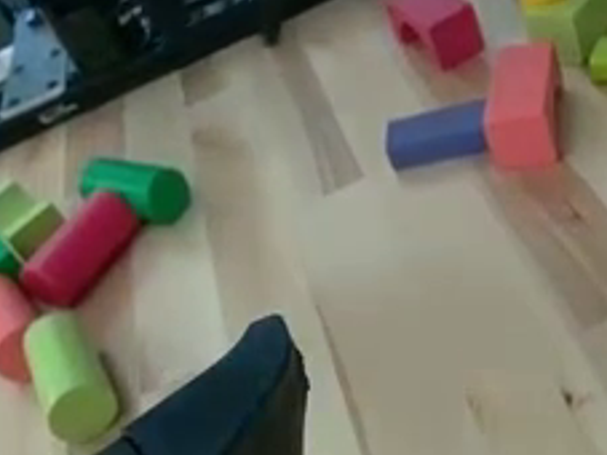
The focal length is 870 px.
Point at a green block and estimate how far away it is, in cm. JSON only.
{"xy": [153, 191], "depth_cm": 45.9}
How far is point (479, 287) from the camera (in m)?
0.364
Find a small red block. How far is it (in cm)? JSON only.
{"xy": [84, 247], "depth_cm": 44.8}
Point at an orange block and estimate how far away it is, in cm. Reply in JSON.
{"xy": [528, 70], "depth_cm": 41.4}
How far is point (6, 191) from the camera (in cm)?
50.4
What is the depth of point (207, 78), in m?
0.591
